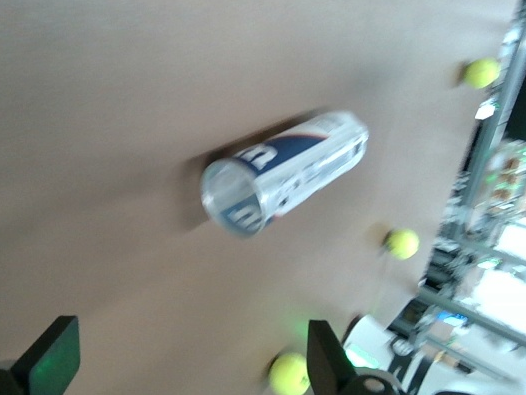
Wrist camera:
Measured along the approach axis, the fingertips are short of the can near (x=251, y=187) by 18 cm.
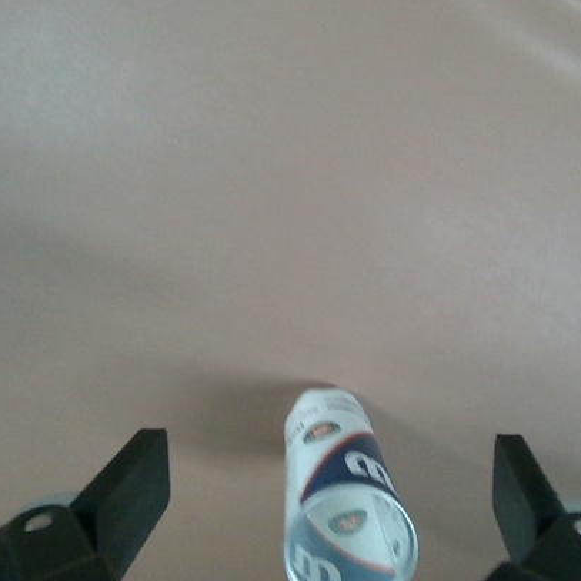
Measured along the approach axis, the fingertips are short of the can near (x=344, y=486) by 15 cm.
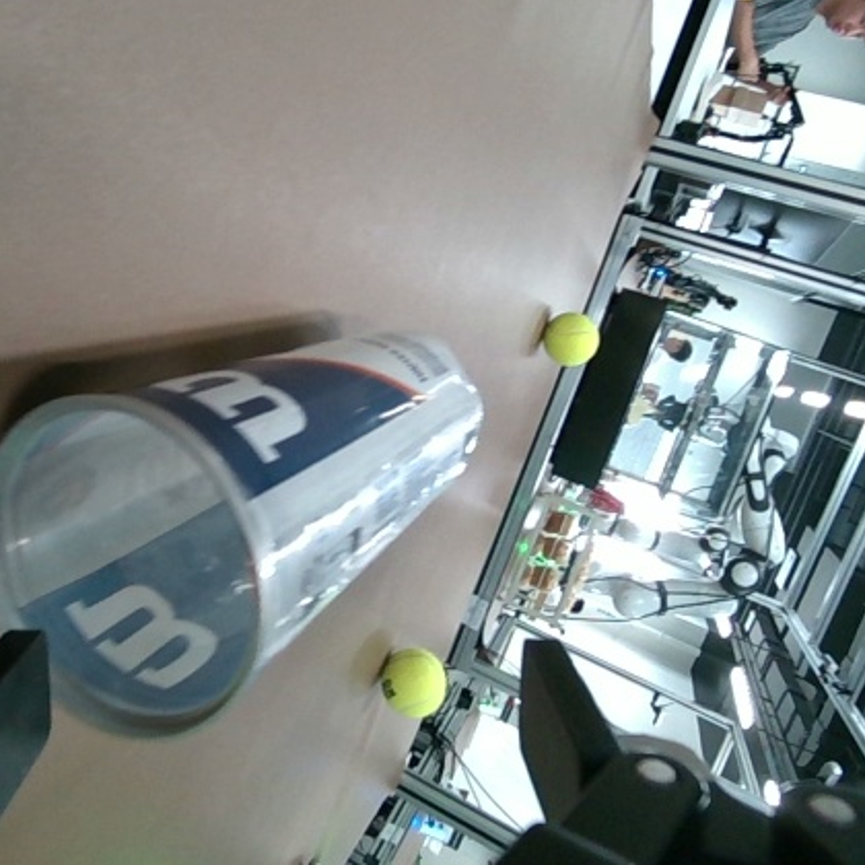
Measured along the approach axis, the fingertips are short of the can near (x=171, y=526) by 5 cm.
